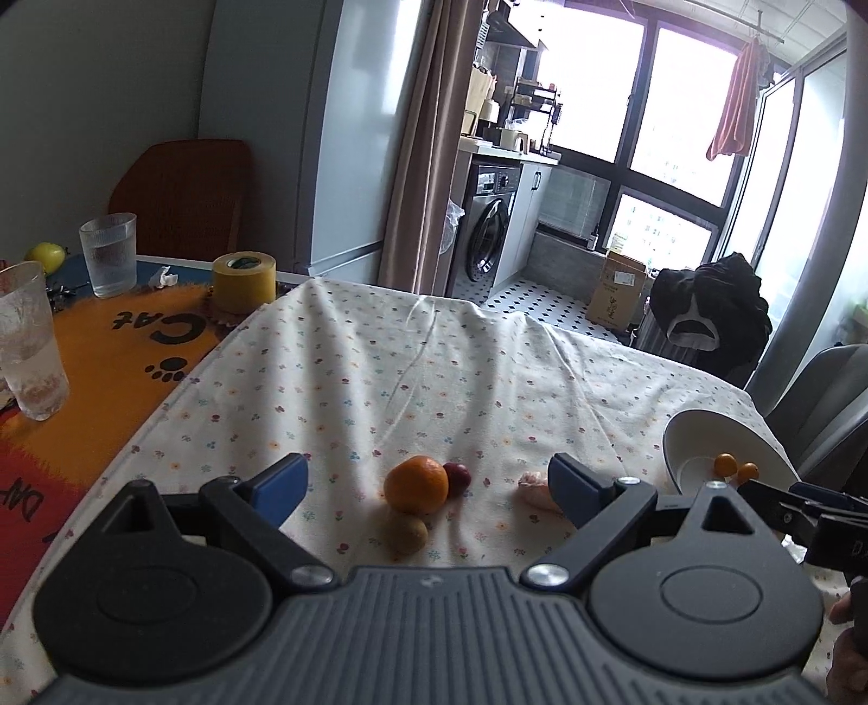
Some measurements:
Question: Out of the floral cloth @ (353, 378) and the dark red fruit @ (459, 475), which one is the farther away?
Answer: floral cloth

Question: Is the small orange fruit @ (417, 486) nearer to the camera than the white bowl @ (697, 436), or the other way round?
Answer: small orange fruit

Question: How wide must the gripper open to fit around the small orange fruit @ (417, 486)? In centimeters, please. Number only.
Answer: 4.0

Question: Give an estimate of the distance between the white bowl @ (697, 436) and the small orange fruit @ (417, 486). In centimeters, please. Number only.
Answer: 31.1

